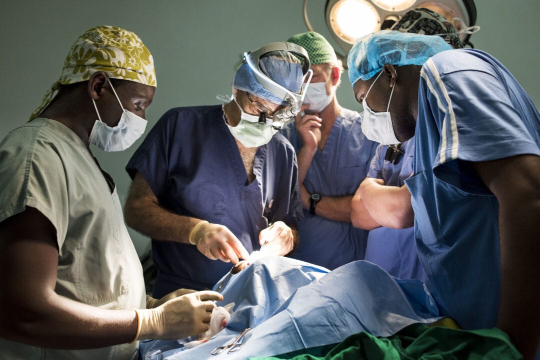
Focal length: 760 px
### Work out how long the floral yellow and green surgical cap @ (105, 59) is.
Approximately 0.29 m.

